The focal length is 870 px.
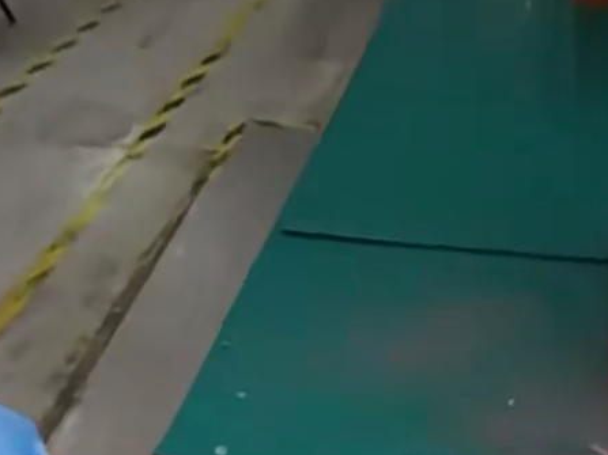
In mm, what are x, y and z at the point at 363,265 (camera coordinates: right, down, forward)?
(44, 28, 634)

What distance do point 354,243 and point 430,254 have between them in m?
0.06

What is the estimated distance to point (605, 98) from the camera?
0.97 metres

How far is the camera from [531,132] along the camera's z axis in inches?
39.20

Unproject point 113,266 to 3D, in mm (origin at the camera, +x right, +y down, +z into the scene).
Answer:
(-398, 82, 1930)

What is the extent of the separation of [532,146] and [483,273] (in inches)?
16.88

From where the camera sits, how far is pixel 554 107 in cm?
102.1

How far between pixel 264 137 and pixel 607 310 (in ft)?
6.22

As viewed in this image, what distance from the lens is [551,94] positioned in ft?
3.36

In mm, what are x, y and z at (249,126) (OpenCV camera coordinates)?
(-143, -274, 2395)

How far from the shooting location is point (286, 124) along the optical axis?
7.780 ft

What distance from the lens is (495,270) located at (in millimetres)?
620

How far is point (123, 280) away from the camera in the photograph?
6.250 feet

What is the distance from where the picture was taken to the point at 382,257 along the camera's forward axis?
0.64 meters

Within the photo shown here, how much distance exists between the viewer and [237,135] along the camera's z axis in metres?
2.35
